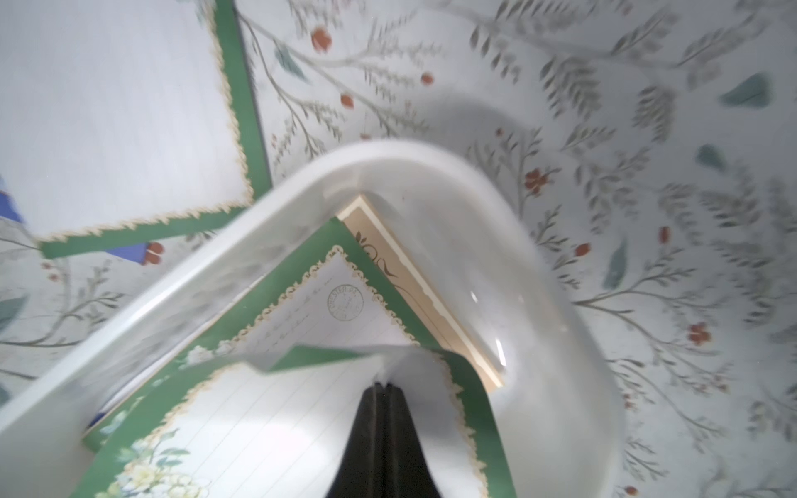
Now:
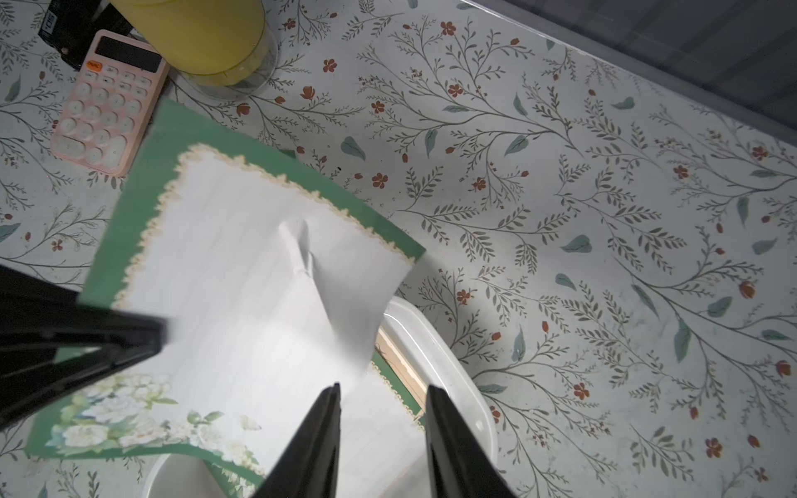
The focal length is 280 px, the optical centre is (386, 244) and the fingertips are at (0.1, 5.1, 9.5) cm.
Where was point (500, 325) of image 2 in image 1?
[592, 231]
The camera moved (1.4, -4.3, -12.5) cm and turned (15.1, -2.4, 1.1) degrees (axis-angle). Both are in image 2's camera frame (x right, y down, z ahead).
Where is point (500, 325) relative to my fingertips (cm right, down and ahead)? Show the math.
Match in image 1: (592, 231)
Lens distortion: small
Without the rotation = (592, 231) rotated by (-15.1, 2.4, -1.1) degrees = (616, 302)
Parallax in x = 616 - 500 = 116 px
Pixels from centre = 616 - 386 = 230 px
Depth = (focal length * move right - pixels from centre * move ahead) / parallax = (280 * 1.4 - 230 * (-12.5)) / 116 = (392 - (-2875)) / 116 = 3267 / 116 = 28.2 cm
Right of the camera ~ 11.5 cm
Down from the camera ~ 7.6 cm
From the fingertips = (right, down, depth) - fingertips = (11.5, 7.6, 28.2) - (0.1, 5.1, 9.5) = (11.4, 2.5, 18.7) cm
Is that point where the fingertips would close? no
